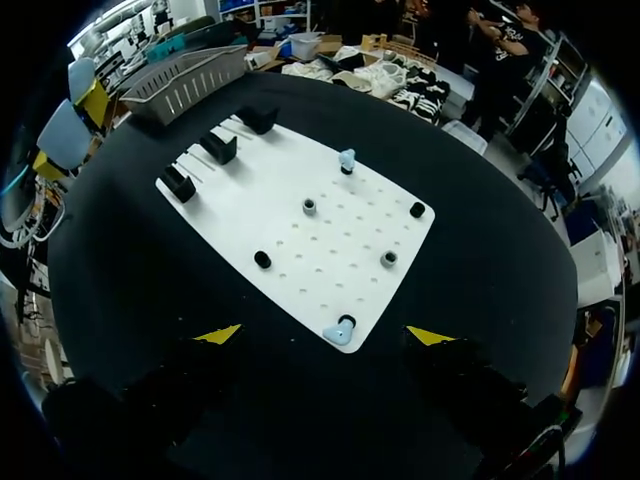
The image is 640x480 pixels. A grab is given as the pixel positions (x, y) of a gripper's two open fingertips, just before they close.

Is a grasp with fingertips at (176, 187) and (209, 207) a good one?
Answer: Yes

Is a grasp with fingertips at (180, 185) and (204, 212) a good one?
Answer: Yes

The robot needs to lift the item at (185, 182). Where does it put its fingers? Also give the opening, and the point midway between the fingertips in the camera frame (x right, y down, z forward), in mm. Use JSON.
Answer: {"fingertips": [[175, 213], [207, 182]], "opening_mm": 45, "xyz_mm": [-135, -54, 179]}

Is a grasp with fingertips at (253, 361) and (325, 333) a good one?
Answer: No

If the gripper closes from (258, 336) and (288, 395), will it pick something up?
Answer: No

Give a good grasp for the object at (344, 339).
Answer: [[327, 310], [346, 356]]

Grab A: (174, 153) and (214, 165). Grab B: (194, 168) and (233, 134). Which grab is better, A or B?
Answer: B

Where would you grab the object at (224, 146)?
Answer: [[201, 175], [238, 135]]

